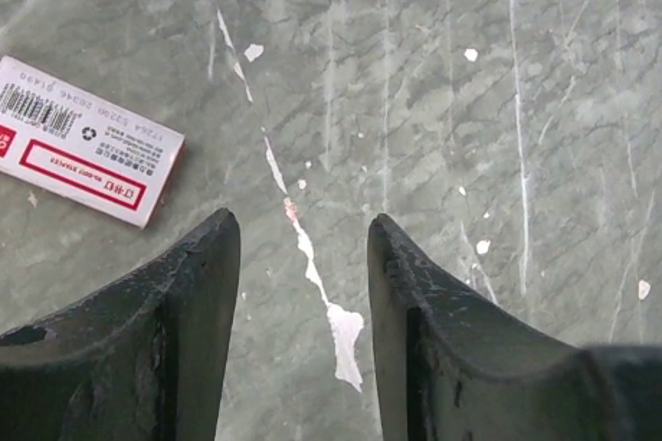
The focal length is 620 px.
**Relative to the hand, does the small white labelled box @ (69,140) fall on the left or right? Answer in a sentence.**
To grasp the small white labelled box @ (69,140), the jaws have to slide left.

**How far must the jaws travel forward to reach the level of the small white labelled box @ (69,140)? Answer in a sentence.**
Along where the gripper points, the separation between its tips and the small white labelled box @ (69,140) is 0.060 metres.

